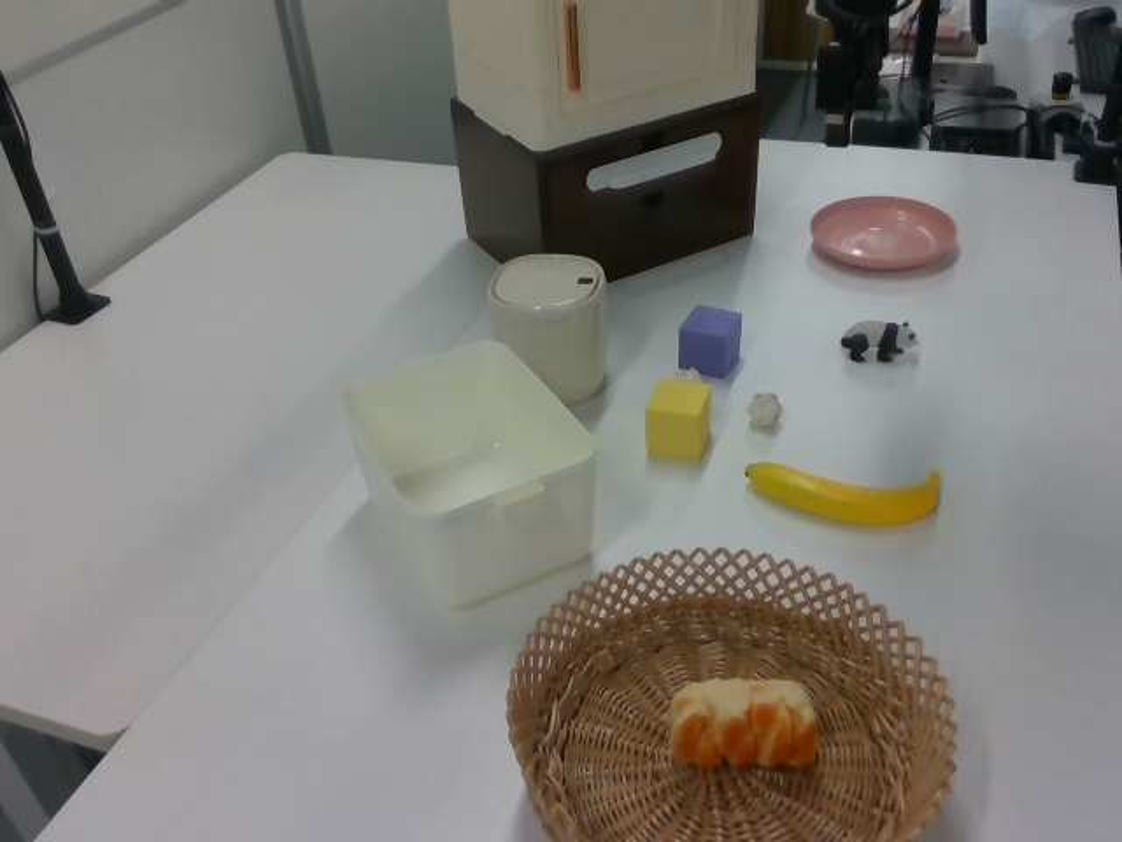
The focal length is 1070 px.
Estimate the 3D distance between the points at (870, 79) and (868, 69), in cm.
1.0
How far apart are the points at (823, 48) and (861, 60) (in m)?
0.049
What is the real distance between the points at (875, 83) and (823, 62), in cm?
13.0
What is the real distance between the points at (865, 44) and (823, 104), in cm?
6.8
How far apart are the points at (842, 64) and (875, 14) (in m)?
0.054
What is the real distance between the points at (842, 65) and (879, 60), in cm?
10.8
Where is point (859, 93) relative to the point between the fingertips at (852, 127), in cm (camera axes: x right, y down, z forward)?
1.3, -4.0, 2.2
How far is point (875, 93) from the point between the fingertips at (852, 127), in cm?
4.8
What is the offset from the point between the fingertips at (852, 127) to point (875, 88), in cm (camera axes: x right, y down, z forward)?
2.6, -4.2, 1.1
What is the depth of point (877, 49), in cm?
102.1
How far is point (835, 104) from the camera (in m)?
0.976
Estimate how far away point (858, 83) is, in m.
0.987
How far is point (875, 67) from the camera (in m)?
1.054
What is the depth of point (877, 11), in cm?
95.5
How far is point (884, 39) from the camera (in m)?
1.052
